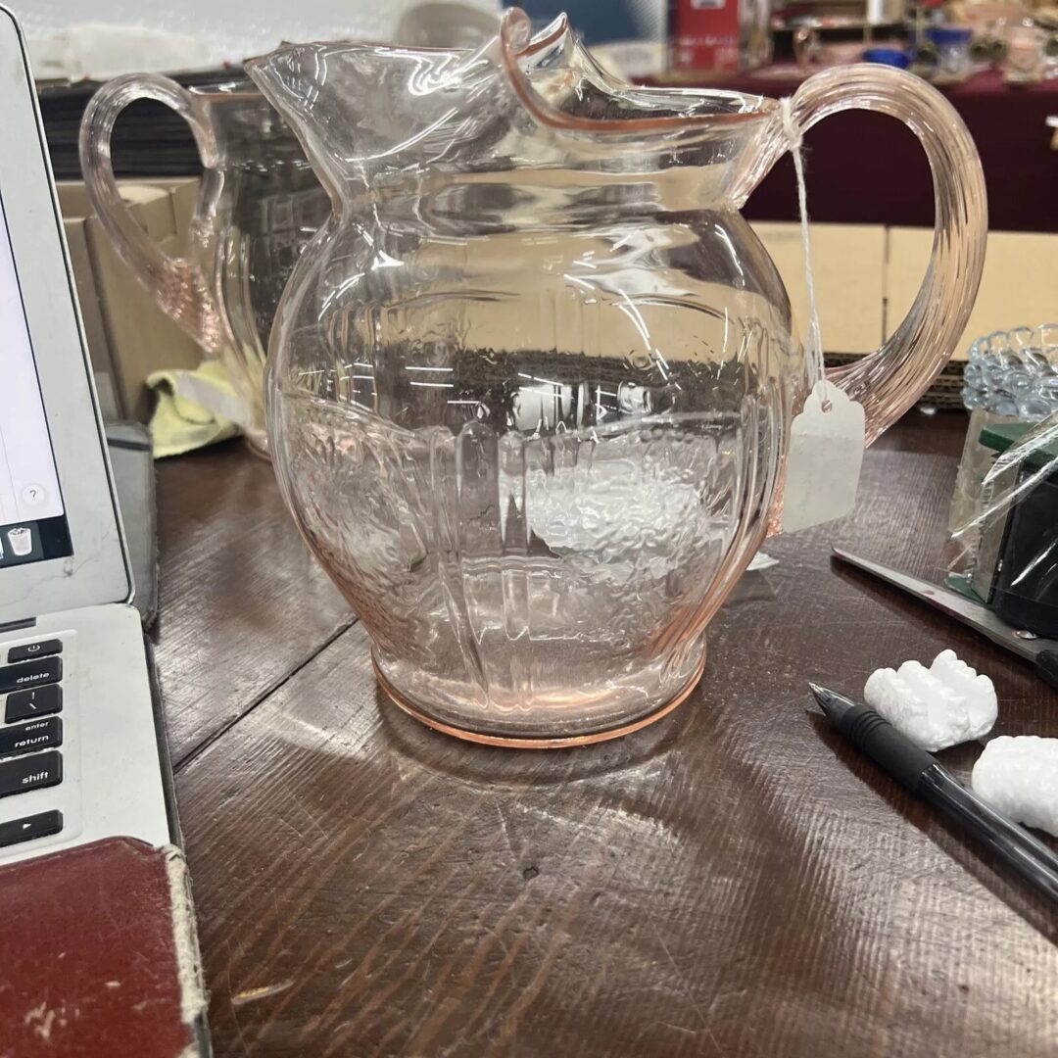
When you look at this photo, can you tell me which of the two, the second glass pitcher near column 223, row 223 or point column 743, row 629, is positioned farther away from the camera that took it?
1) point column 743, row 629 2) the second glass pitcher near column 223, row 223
2)
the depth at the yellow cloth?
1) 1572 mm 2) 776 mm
2)
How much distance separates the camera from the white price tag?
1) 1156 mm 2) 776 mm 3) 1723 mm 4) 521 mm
4)
